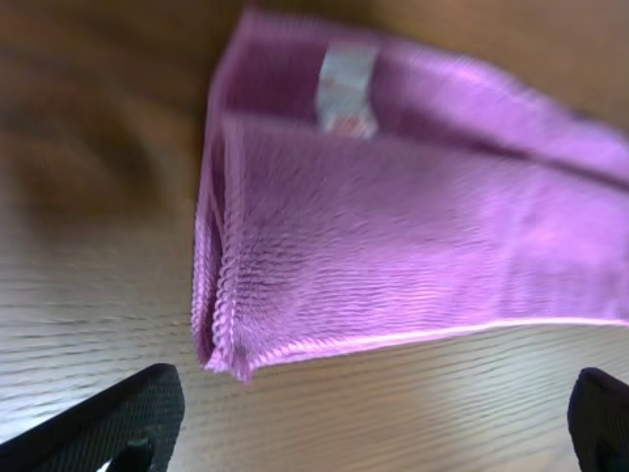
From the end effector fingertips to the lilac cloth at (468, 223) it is 8.9 cm.
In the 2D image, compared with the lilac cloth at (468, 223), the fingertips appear lower.
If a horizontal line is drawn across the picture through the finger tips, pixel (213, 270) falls above it.
